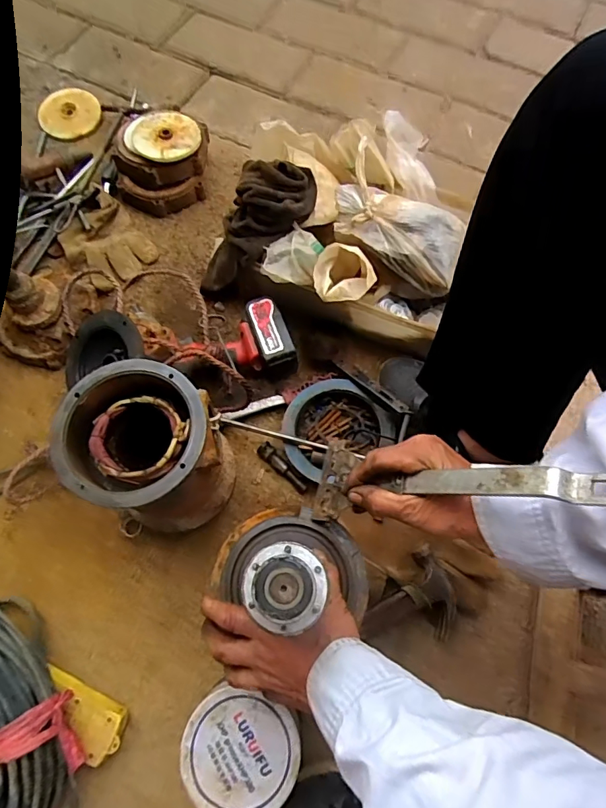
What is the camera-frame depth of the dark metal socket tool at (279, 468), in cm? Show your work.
Opposite edges: (260, 445), (306, 491)
Real size across the line of sight ≈ 9.1 cm
Size in the image = √((306 - 260)² + (491 - 445)²) = 65 px
Focal length ≈ 480 px
Distance = focal length · real size / size in the image = 480 · 9.1 / 65 = 67.2 cm
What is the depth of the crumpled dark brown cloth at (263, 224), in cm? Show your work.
Opposite edges: (279, 161), (230, 295)
Real size across the line of sight ≈ 20.7 cm
Size in the image = √((279 - 230)² + (295 - 161)²) = 143 px
Distance = focal length · real size / size in the image = 480 · 20.7 / 143 = 69.5 cm
